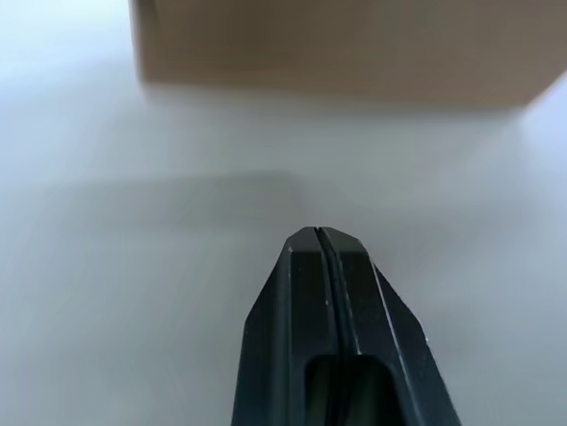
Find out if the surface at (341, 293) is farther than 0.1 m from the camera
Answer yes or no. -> No
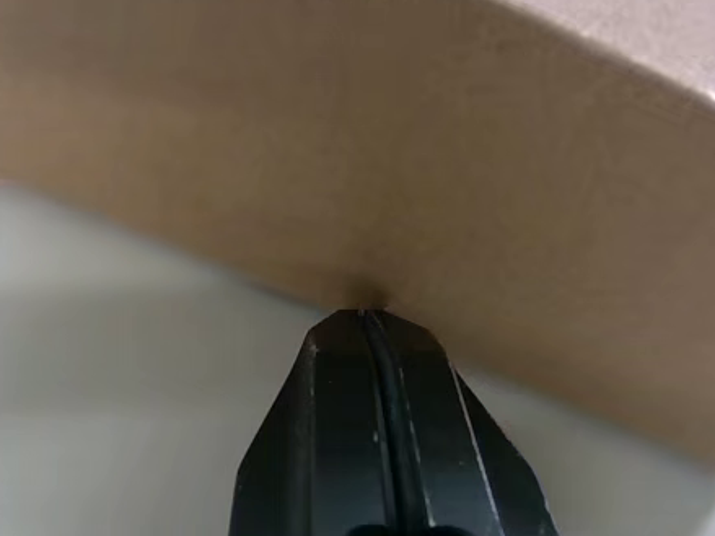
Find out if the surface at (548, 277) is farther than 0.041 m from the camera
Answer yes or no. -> Yes
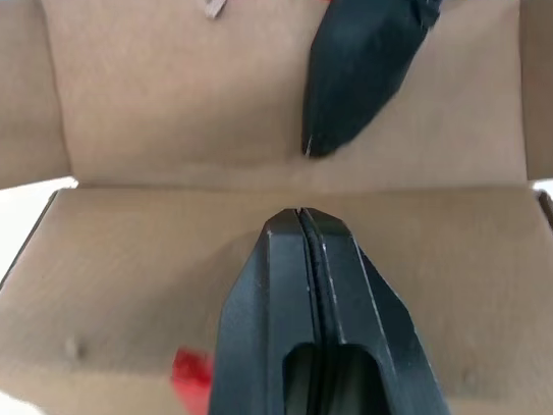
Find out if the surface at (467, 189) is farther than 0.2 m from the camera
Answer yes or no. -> No
